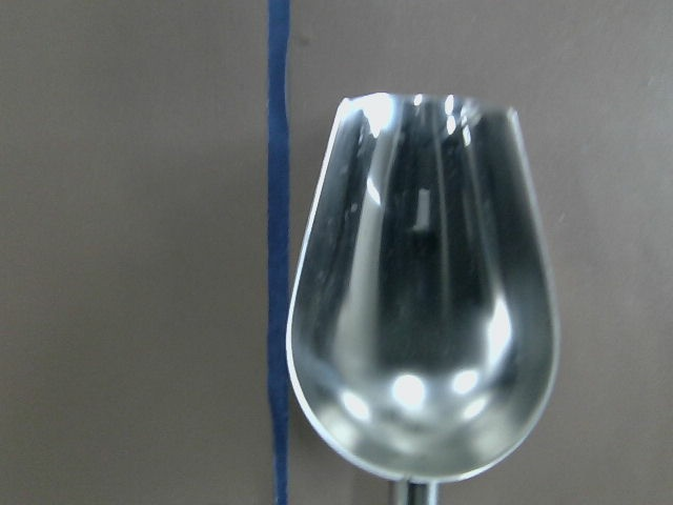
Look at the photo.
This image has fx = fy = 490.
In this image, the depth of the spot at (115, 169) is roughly 22.0cm.
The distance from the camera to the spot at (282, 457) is 22.0cm.
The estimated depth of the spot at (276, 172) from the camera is 21.8cm.
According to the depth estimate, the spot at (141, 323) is 22.1cm from the camera.
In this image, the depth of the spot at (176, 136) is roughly 21.9cm.
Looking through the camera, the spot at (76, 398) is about 22.2cm away.
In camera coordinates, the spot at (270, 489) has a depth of 22.1cm.
